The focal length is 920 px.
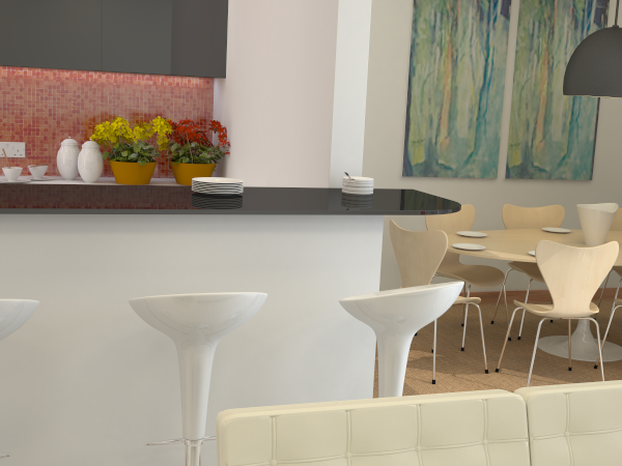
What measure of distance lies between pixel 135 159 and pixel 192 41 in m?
0.86

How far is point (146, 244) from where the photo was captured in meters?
3.36

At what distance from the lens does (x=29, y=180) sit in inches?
229

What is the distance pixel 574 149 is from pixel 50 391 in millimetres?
5311

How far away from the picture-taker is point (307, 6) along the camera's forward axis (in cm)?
449

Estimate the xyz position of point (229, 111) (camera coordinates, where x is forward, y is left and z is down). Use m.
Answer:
(6.04, 0.53, -0.80)

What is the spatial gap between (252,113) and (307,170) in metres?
1.11

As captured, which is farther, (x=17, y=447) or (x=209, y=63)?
(x=209, y=63)

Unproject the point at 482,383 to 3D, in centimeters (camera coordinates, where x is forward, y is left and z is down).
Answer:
(536, -101, 89)

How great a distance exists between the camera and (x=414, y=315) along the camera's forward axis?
3.14 metres

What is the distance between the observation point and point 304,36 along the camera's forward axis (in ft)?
14.9

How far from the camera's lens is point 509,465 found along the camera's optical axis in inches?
88.8

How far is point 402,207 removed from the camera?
3623 millimetres

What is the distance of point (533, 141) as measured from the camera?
7.32 meters

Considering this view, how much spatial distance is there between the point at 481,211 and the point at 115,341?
14.7ft

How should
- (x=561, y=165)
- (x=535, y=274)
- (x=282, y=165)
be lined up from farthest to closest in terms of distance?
(x=561, y=165) → (x=535, y=274) → (x=282, y=165)

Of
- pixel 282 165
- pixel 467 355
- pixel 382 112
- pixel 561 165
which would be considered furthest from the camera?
pixel 561 165

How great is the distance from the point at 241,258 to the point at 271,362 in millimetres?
439

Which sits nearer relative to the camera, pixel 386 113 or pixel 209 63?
pixel 209 63

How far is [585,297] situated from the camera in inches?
203

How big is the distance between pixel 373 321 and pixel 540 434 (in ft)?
3.26

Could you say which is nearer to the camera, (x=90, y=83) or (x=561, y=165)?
(x=90, y=83)

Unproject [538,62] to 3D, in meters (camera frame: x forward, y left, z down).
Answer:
(7.22, -1.81, -1.35)
